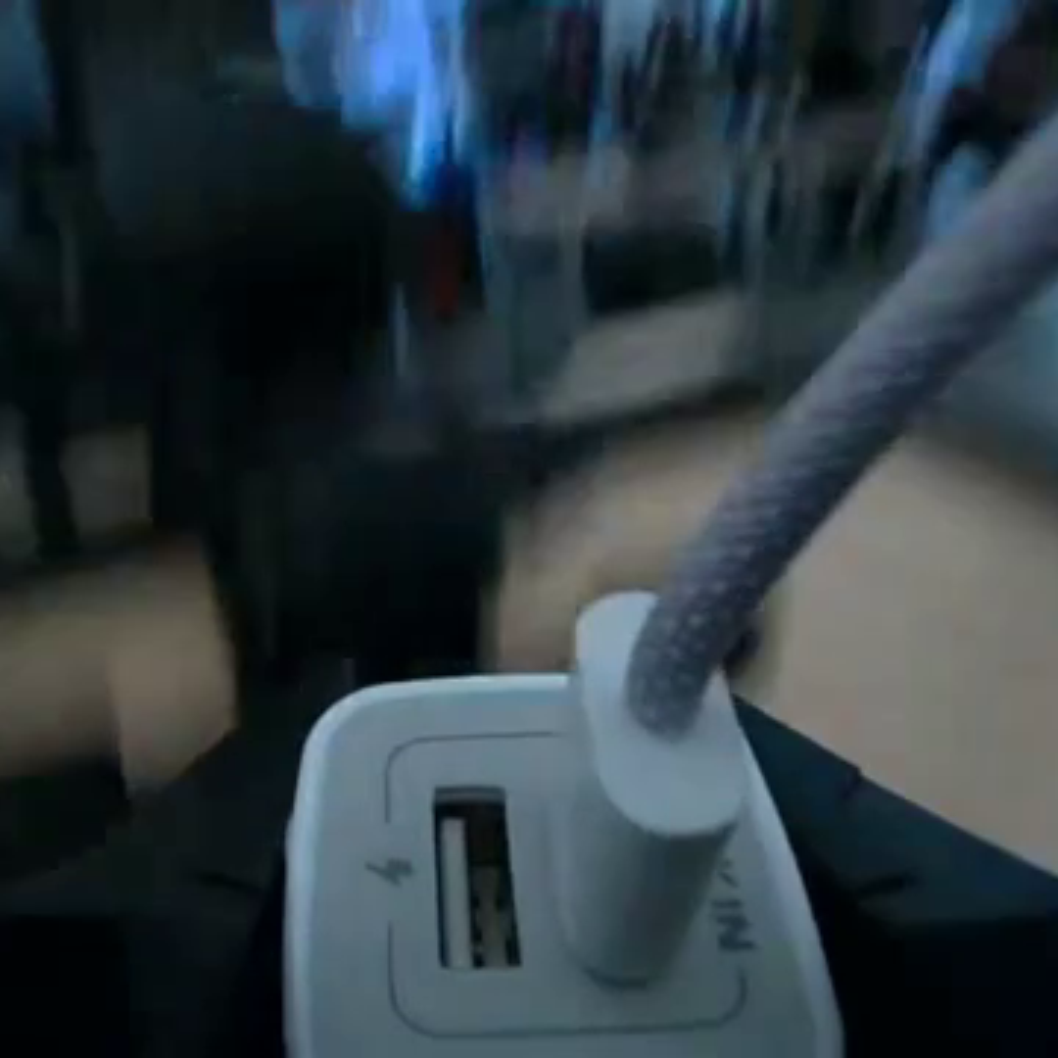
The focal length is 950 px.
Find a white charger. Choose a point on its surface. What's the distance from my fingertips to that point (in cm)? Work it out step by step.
Where the fingertips would meet: pixel (487, 693), depth ≈ 10.9 cm
White charger: pixel (548, 906), depth ≈ 6.6 cm
Forward = object depth − fingertip depth = 6.6 − 10.9 = -4.3 cm
Right of the fingertips ≈ 0.0 cm
Down from the fingertips ≈ 0.8 cm
Straight-line distance = √(forward² + right² + down²) = √((-4.3)² + 0.0² + 0.8²) = 4.4 cm
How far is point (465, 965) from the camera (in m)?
0.064
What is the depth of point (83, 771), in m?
0.196
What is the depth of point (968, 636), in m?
0.328
